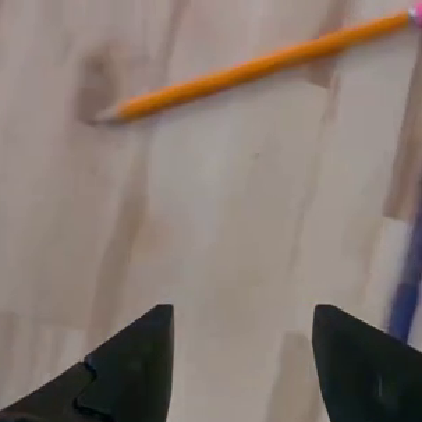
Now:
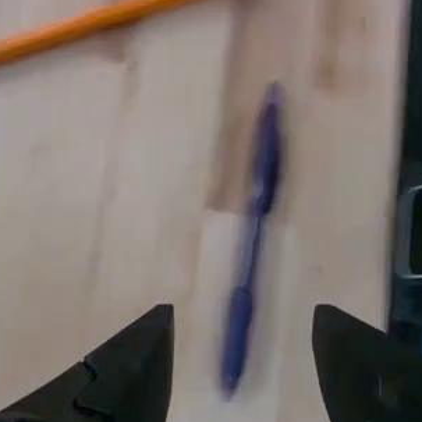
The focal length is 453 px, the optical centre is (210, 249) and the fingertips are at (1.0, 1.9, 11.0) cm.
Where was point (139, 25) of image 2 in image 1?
[341, 56]
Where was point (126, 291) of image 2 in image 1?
[315, 283]
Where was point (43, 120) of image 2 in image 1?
[263, 135]
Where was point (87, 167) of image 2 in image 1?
[292, 177]
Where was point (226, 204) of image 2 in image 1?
[399, 213]
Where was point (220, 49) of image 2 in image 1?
[406, 79]
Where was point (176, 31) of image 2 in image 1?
[370, 61]
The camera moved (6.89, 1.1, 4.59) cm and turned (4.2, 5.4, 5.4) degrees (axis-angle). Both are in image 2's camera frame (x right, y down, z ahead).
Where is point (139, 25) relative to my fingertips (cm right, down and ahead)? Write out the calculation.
Same point in image 1: (341, 56)
Lens distortion: small
Corrected for the turn = (341, 56) rotated by (-4.2, -5.4, -5.4) degrees = (277, 89)
Shift in x = 277 − 139 = 138 px
Pixels from centre = 277 − 210 = 67 px
Depth = (focal length × move right − pixels from centre × move ahead) / shift = (453 × 6.89 − 67 × 4.59) / 138 = (3121.17 − 307.53) / 138 = 2813.64 / 138 = 20.4 cm
Right of the camera = (x − centre x) × depth / focal length = (139 − 210) × 20.4 / 453 = -3.2 cm
Down from the camera = (y − centre y) × depth / focal length = (25 − 249) × 20.4 / 453 = -10.1 cm
From the fingertips = (right, down, depth) − fingertips = (-3.2, -10.1, 20.4) − (1.0, 1.9, 11.0) = (-4.2, -12.0, 9.4) cm
Between the fingers? no
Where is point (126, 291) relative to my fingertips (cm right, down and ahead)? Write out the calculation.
Same point in image 1: (315, 283)
Lens distortion: small
Corrected for the turn = (315, 283) rotated by (-4.2, -5.4, -5.4) degrees = (276, 308)
Shift in x = 276 − 126 = 150 px
Pixels from centre = 276 − 210 = 66 px
Depth = (focal length × move right − pixels from centre × move ahead) / shift = (453 × 6.89 − 66 × 4.59) / 150 = (3121.17 − 302.94) / 150 = 2818.23 / 150 = 18.8 cm
Right of the camera = (x − centre x) × depth / focal length = (126 − 210) × 18.8 / 453 = -3.5 cm
Down from the camera = (y − centre y) × depth / focal length = (291 − 249) × 18.8 / 453 = 1.7 cm
From the fingertips = (right, down, depth) − fingertips = (-3.5, 1.7, 18.8) − (1.0, 1.9, 11.0) = (-4.5, -0.2, 7.8) cm
Between the fingers? no
